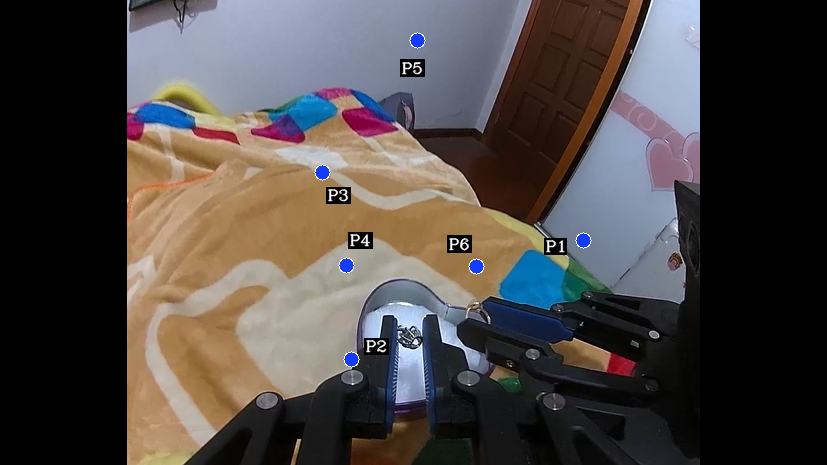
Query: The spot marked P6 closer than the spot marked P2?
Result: no
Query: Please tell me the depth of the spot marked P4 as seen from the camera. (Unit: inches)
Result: 9.1 inches
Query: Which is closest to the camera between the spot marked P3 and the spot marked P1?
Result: the spot marked P3
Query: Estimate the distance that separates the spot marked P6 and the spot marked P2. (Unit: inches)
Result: 5.8 inches
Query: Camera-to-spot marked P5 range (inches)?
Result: 52.0 inches
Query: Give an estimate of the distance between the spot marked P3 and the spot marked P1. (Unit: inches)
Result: 45.7 inches
